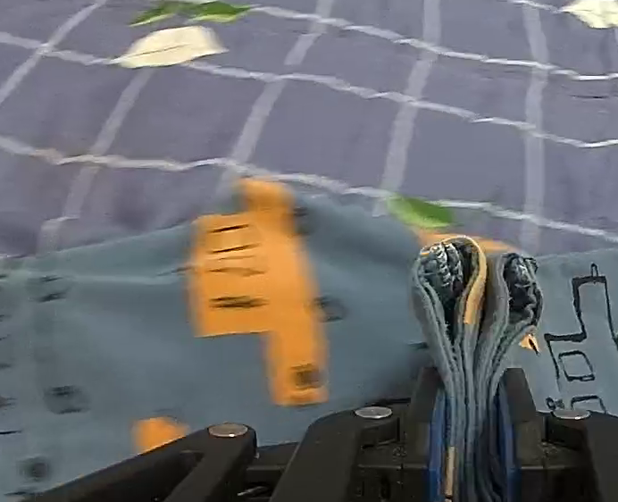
<question>Give a pixel on the bedspread, and its distance along the optical axis in millimeters.</question>
<answer>(x=428, y=12), 386 millimetres</answer>
<question>What's the depth to the spot at (x=593, y=193), in millimeters? Just the number.</question>
<answer>310</answer>
<question>Compare the depth of the spot at (x=390, y=37) and the spot at (x=146, y=184); which is closer to the camera?</question>
<answer>spot at (x=146, y=184)</answer>
